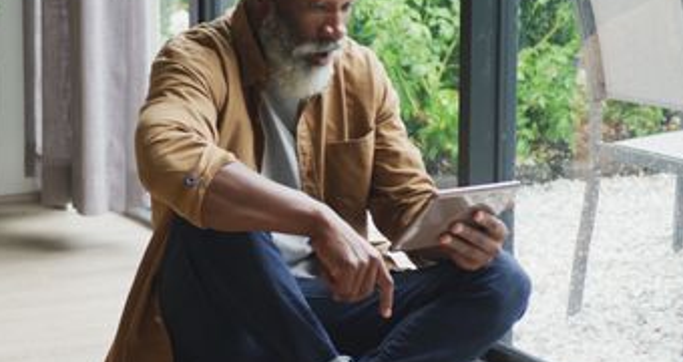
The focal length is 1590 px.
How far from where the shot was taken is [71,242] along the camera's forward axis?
170 inches

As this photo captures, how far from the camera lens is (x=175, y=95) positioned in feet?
8.50

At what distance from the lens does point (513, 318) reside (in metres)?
2.71

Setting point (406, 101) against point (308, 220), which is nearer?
point (308, 220)

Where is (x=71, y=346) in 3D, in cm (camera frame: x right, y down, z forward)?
(-57, 35, 334)

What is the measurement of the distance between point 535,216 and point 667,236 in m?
0.40

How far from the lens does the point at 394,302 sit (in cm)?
274

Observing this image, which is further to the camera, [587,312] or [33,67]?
[33,67]

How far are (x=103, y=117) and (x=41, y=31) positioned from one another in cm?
35

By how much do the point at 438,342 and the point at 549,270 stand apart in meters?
0.46

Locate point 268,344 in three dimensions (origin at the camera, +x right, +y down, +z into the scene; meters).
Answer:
(-0.12, 0.27, 2.60)

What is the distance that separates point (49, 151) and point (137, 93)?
0.32m

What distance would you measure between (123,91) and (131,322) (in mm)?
1846

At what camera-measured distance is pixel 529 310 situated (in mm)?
3138

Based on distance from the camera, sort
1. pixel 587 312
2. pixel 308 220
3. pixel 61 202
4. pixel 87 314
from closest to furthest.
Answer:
pixel 308 220 → pixel 587 312 → pixel 87 314 → pixel 61 202

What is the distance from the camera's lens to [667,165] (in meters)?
2.70

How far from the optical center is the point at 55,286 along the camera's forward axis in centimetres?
385

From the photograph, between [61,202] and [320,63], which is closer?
[320,63]

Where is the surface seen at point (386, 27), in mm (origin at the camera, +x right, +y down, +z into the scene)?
(97, -332, 3451)

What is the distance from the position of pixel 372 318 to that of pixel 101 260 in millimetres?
1513

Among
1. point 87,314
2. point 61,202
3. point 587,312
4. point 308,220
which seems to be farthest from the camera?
point 61,202

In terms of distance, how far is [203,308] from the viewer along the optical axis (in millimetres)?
2668

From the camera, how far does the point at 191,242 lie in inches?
102
